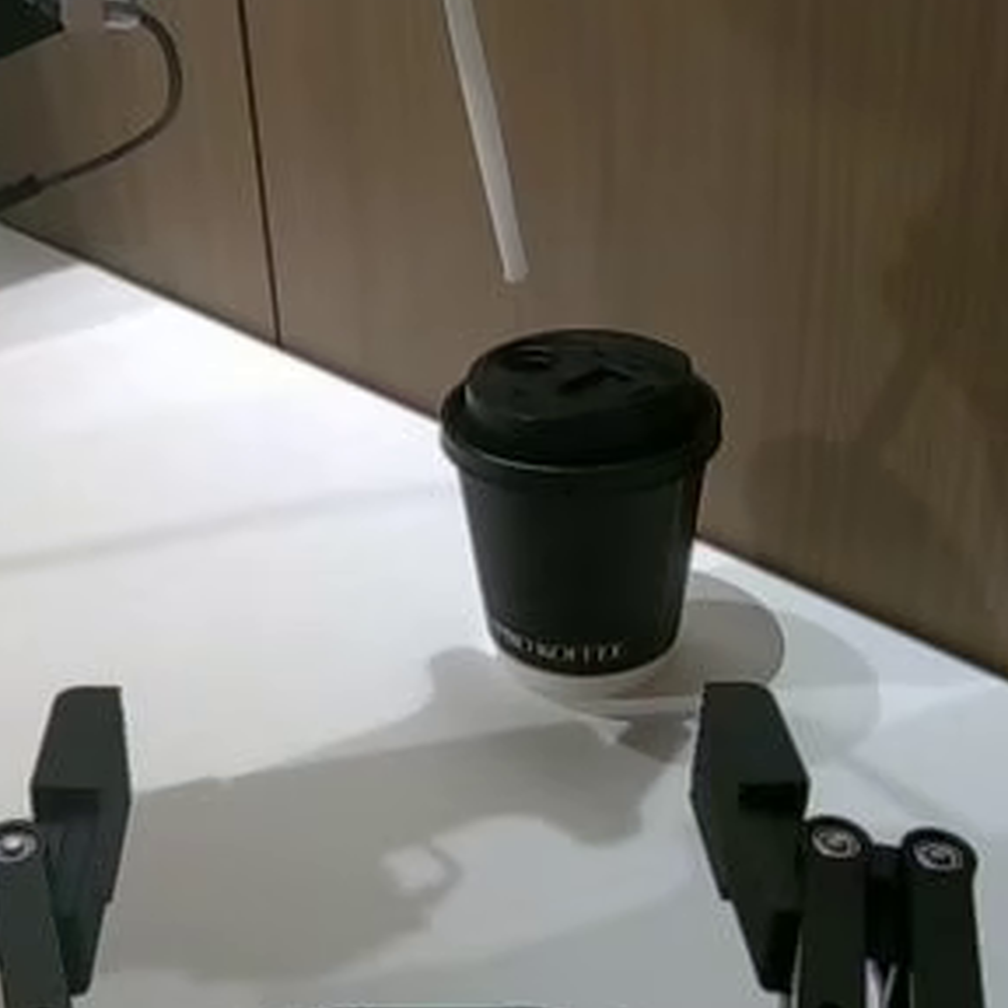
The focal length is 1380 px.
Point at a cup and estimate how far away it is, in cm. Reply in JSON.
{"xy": [579, 432], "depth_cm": 41.6}
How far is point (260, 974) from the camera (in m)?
0.375
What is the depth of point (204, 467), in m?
0.635
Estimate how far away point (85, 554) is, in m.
0.579
